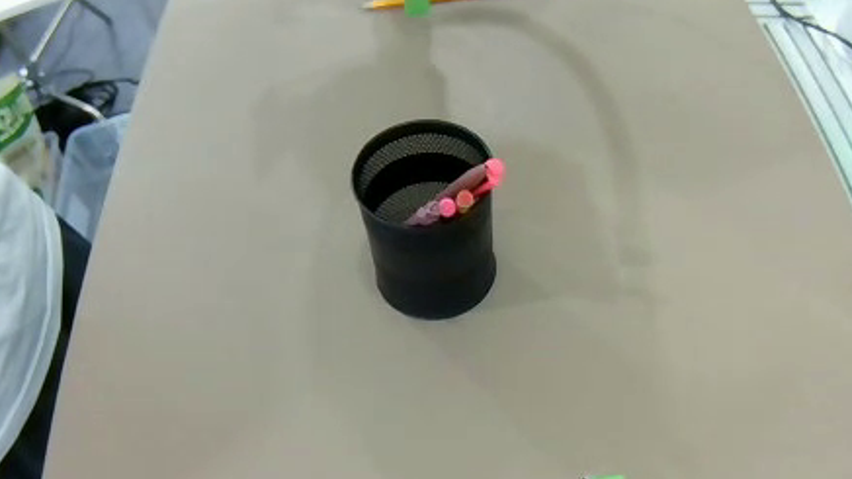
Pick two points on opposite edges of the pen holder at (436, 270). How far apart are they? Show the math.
True span ≈ 12.4 cm
Edges: (418, 122), (429, 318)
Span in the image = √((429 − 418)² + (318 − 122)²) = 196 px
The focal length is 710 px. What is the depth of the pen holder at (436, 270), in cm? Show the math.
Depth = focal length × true span / span in the image = 710 × 12.4 / 196 = 44.9 cm
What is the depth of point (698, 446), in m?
0.39
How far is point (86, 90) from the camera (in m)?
2.11
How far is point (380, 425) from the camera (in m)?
0.43
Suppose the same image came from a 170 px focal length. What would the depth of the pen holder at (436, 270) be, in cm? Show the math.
Depth = focal length × true span / span in the image = 170 × 12.4 / 196 = 10.8 cm
